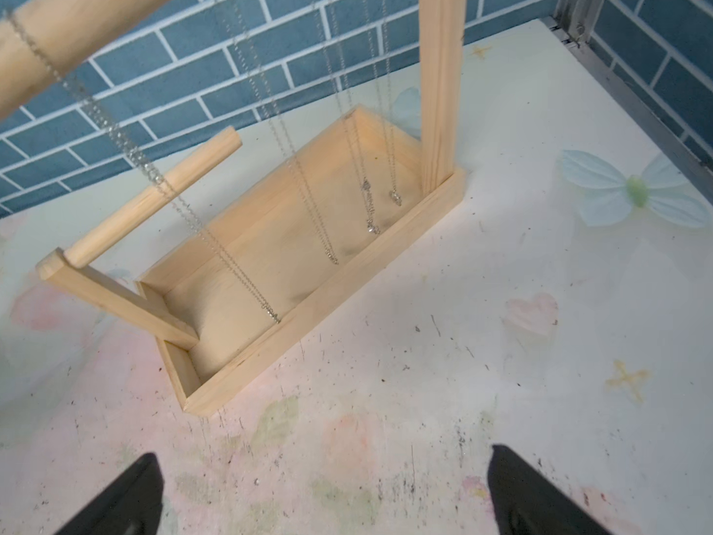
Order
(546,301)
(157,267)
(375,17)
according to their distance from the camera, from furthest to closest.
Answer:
(375,17)
(157,267)
(546,301)

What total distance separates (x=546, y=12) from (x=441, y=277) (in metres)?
0.357

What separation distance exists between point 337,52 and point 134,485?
0.480 m

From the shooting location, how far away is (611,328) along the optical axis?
0.906ft

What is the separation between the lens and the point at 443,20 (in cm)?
19.7

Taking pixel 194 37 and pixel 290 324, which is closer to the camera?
pixel 290 324

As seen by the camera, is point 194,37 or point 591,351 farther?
point 194,37

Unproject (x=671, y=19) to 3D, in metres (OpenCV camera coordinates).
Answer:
(0.312, -0.233, 0.379)

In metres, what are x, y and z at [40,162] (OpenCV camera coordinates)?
(-0.490, -0.151, 0.457)

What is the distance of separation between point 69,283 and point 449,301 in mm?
292

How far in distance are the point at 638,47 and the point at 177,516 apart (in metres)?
0.638

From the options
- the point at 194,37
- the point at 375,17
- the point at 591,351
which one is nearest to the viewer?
the point at 591,351

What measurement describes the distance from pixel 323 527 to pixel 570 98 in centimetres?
45.9

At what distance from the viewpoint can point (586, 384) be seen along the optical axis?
260mm

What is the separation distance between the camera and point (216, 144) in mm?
219

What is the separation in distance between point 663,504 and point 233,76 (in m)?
0.561

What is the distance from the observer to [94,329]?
1.150 ft

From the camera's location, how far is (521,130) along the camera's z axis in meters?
0.382

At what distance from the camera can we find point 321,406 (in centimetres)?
27.7

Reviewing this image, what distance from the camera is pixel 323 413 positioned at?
0.274m

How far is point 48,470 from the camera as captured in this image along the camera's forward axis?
283mm

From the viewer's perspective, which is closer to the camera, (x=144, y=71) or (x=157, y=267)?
(x=157, y=267)

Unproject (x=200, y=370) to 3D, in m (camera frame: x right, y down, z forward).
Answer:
(-0.155, 0.095, 0.306)
